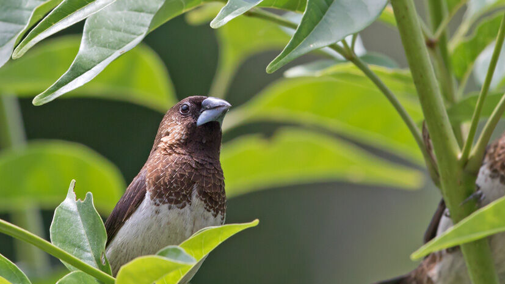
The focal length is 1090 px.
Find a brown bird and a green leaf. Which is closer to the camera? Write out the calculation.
Brown bird: at (173, 190), depth ≈ 37.1 cm
Green leaf: at (305, 163), depth ≈ 50.2 cm
Depths: 37.1 < 50.2
Closer: brown bird
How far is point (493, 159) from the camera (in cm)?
46.1
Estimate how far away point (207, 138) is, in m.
0.376
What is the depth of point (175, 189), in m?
0.371
